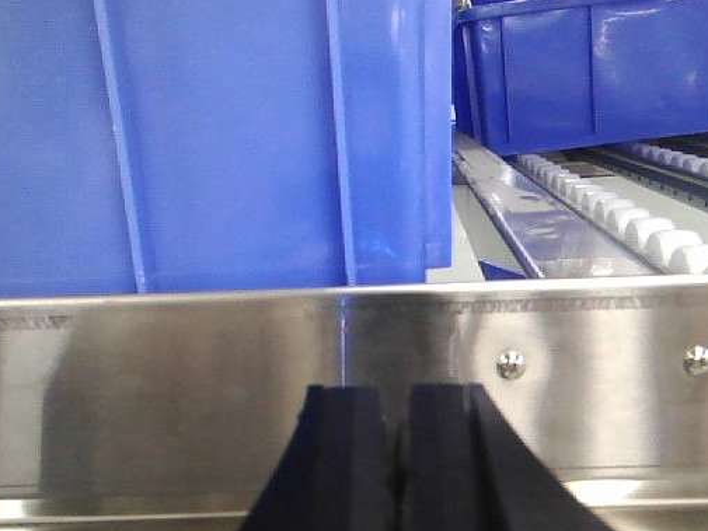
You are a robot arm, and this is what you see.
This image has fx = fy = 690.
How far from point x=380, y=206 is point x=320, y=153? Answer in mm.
27
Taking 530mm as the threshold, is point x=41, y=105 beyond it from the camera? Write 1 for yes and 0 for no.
0
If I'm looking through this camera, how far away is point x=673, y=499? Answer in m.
0.230
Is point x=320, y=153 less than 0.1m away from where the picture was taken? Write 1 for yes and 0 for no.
0
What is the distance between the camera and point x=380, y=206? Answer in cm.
22.9
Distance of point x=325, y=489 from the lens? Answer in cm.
8.5
